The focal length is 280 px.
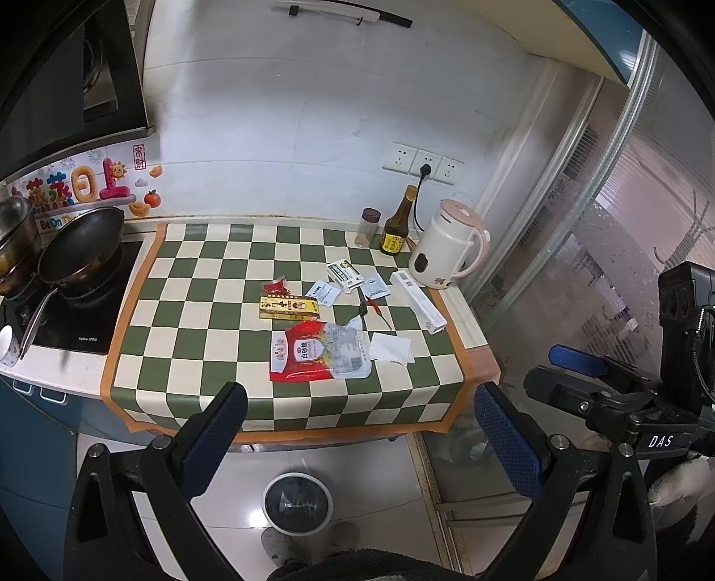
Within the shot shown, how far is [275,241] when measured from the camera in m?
0.780

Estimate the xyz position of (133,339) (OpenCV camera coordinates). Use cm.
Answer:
(-50.6, 8.2, 45.1)

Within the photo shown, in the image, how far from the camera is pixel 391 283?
2.589ft

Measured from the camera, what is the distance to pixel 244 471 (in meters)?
0.949

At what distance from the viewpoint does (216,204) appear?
70.3cm

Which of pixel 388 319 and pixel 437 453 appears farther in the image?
pixel 437 453

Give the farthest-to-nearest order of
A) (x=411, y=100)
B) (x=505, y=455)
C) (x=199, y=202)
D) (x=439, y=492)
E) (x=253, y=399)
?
(x=439, y=492) → (x=199, y=202) → (x=411, y=100) → (x=253, y=399) → (x=505, y=455)

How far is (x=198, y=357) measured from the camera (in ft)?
1.593

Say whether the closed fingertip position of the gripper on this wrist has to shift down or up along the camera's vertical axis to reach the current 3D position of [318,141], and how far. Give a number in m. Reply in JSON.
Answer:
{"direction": "up", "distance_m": 0.465}

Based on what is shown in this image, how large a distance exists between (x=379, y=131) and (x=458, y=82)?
0.278 meters

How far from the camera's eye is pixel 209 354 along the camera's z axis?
49.9 cm

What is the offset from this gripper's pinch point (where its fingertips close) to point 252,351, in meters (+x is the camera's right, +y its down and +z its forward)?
(-0.226, 0.067, 0.404)

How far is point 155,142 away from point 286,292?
57.3cm

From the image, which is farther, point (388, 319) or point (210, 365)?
point (388, 319)

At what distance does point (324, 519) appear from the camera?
0.730m

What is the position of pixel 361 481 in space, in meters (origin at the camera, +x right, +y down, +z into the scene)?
(0.006, 0.822, 1.069)

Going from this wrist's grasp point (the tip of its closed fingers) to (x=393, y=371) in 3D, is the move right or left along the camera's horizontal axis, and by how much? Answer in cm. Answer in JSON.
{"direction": "right", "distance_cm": 7.3}

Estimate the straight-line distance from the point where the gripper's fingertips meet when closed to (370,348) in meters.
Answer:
0.491

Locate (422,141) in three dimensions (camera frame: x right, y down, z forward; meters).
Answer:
(0.181, -0.471, 0.687)

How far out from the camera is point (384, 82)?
0.528 meters

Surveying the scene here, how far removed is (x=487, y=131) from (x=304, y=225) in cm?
66.7

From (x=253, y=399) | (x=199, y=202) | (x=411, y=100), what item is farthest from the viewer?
(x=199, y=202)

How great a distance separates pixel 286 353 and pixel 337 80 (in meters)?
0.660

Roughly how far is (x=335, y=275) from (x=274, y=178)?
1.102 ft

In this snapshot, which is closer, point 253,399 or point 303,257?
point 253,399

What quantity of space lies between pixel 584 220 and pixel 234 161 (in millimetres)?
942

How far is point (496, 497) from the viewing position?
2.354ft
